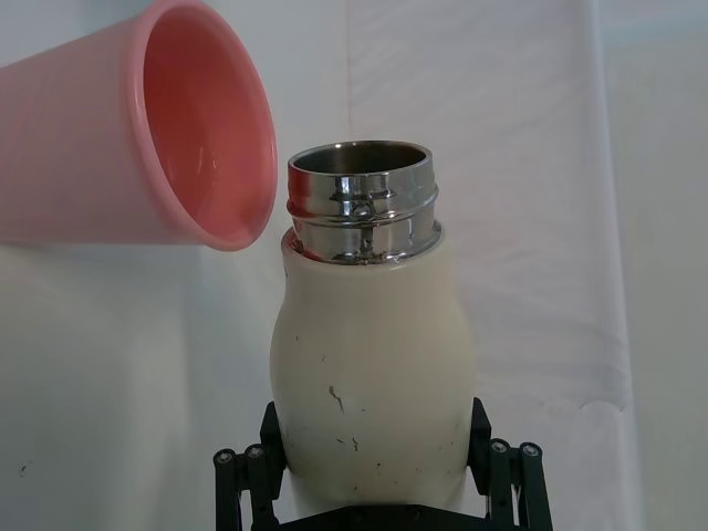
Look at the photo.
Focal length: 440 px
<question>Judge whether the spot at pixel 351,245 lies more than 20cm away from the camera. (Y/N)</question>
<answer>N</answer>
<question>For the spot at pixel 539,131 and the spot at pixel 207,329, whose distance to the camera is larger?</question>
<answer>the spot at pixel 539,131</answer>
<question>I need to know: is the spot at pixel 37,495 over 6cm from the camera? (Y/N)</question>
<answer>Y</answer>
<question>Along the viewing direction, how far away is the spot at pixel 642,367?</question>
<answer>around 49.9cm</answer>
